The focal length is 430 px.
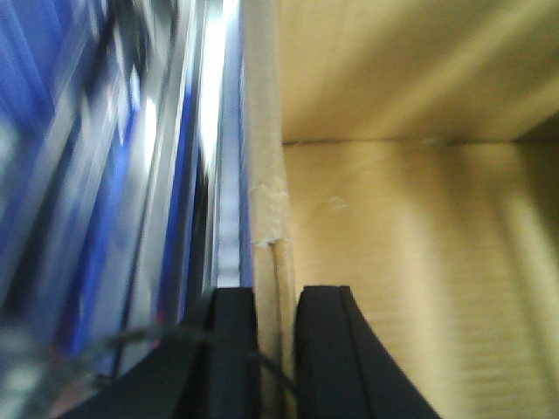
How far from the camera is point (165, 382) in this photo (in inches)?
2.72

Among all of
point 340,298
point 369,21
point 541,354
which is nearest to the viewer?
point 340,298

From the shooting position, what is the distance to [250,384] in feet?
0.25

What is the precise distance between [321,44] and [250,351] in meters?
0.21

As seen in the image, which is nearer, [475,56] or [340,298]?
[340,298]

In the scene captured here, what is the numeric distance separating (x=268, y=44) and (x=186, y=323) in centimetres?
8.3

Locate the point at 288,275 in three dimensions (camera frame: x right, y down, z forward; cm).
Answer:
(0.4, 2.0, 10.1)

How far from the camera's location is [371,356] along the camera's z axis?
0.256 ft

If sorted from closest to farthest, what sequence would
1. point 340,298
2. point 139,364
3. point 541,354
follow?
point 139,364 → point 340,298 → point 541,354

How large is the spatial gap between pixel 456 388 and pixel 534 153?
0.21 m

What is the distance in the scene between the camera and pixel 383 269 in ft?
0.98

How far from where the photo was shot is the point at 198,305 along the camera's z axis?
9.7 cm

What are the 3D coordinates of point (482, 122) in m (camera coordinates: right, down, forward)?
(0.164, -0.054, 0.337)

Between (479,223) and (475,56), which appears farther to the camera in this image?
(479,223)

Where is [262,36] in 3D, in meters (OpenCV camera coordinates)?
(-0.002, -0.047, 0.129)

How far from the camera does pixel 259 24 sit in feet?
0.43

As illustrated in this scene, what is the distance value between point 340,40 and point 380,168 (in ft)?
0.41

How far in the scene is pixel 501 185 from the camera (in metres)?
0.35

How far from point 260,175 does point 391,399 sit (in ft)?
0.20

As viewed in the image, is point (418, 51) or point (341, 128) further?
point (341, 128)

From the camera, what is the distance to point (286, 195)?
0.11 m

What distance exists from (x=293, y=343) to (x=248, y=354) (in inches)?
0.47

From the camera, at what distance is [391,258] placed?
0.30m
